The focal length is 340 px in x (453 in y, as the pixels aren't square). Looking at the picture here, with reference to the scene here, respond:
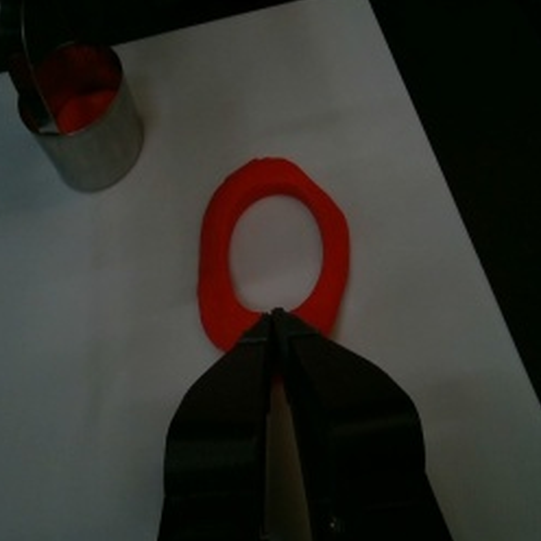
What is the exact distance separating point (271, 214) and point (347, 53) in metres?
0.099

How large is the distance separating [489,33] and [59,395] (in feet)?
0.917

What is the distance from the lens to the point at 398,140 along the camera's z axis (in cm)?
18.4

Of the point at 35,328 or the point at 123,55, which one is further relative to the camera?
the point at 123,55

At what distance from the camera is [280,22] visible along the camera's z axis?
220 mm

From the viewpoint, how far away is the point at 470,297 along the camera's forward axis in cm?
15.3

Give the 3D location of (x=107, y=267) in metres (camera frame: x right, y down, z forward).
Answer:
(-0.080, -0.001, 0.166)

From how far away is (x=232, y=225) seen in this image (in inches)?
6.56

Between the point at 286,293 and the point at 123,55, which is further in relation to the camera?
the point at 123,55

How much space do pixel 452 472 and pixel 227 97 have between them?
0.588ft

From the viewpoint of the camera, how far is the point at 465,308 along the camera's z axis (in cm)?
15.2

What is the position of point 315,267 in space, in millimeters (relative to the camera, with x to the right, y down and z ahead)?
(21, -1, 160)

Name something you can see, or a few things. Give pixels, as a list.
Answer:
- red dough ring (214,251)

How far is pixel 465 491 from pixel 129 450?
13.2 cm

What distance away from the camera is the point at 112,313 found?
0.158m

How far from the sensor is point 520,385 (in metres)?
0.140

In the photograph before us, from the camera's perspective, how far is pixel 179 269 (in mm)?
164
